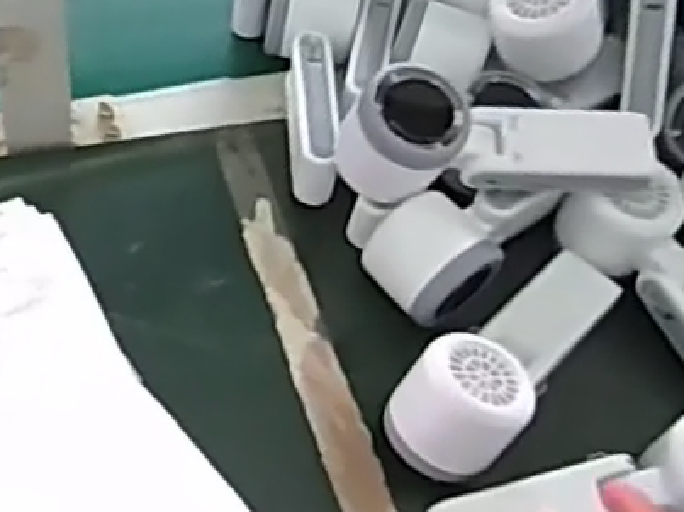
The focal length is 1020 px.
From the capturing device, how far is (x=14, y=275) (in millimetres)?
485

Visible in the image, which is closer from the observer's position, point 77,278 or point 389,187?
point 77,278

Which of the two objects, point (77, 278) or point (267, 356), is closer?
point (77, 278)

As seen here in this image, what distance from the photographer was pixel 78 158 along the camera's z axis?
593 mm

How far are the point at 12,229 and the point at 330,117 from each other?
0.197 m

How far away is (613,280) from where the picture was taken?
0.610 metres

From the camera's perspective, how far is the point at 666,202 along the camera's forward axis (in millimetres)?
609

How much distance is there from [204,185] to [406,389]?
179 mm

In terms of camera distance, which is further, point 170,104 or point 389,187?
point 170,104

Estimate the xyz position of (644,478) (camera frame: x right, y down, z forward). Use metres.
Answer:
(0.145, 0.111, 0.530)

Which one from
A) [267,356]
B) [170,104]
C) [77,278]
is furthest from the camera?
[170,104]

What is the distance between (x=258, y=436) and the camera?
524mm

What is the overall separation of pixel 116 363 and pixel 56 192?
13.3 centimetres

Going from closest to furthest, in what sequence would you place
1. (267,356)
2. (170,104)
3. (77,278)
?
(77,278)
(267,356)
(170,104)

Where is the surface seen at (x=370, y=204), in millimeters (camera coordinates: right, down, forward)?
(13, -28, 577)

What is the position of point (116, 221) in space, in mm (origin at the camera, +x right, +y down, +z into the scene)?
(-129, -20, 572)

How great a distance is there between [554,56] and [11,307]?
1.125 feet

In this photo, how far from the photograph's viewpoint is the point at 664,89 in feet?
2.098

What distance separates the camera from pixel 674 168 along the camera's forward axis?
2.057 feet

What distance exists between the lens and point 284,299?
57.5 centimetres

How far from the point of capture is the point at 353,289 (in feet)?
1.956

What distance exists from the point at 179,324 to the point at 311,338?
7.3 centimetres

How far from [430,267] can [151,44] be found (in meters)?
0.291
